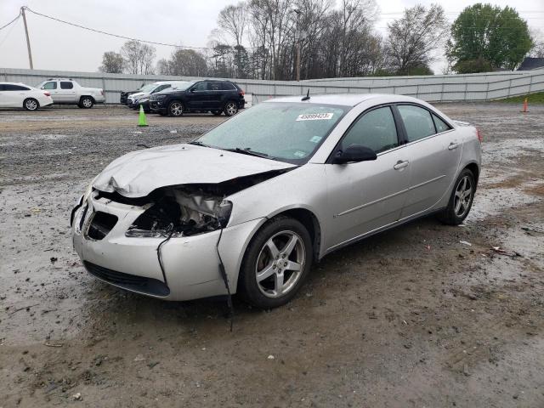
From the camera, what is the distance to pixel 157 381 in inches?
99.7

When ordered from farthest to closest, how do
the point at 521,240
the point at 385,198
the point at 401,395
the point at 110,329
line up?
the point at 521,240 > the point at 385,198 > the point at 110,329 > the point at 401,395

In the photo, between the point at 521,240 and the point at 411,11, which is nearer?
the point at 521,240

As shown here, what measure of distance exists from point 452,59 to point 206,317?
269 feet

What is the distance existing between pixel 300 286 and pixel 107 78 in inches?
1154

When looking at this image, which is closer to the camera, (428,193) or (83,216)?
(83,216)

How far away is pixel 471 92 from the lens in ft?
128

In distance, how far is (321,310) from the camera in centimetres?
334

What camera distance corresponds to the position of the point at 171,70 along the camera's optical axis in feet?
249

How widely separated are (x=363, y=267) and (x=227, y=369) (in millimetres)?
1906

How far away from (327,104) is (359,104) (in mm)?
306

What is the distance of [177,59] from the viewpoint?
238ft

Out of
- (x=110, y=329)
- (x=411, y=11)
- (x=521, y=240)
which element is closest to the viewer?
(x=110, y=329)

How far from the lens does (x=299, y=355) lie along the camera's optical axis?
2.79m

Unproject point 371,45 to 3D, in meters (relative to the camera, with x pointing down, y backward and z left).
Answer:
(-24.84, -68.94, -15.65)

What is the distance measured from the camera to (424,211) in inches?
187

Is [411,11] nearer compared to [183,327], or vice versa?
[183,327]

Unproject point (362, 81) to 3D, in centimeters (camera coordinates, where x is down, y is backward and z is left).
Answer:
(-1169, -4188, -862)

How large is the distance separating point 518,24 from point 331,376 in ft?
284

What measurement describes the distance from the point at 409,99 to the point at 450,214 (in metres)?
1.46

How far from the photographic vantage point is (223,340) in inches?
116

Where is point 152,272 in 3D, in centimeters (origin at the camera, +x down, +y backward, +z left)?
(44, -283, 77)

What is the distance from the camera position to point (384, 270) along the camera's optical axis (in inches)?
160
